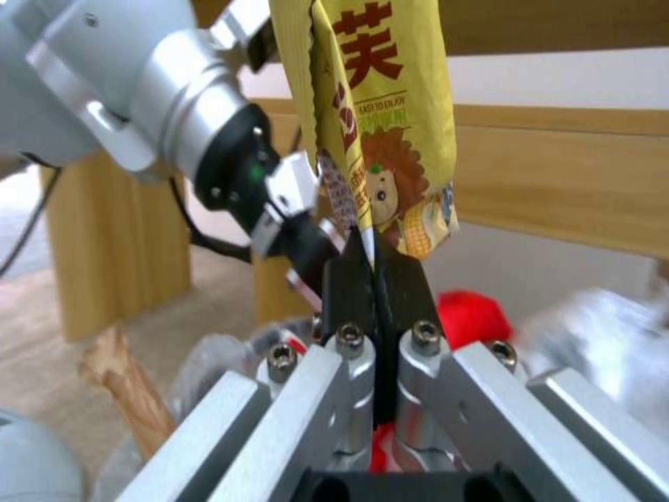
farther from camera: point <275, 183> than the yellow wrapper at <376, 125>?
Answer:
yep
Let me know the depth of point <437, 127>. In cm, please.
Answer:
13.6 cm or so.
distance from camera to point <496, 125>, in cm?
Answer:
Estimated at 32.7 cm.
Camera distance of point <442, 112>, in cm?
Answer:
Estimated at 13.4 cm.
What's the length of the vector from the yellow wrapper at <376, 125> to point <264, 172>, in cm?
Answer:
Approximately 9.0 cm.
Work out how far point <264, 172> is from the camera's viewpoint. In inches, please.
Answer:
It's about 8.1 in away.
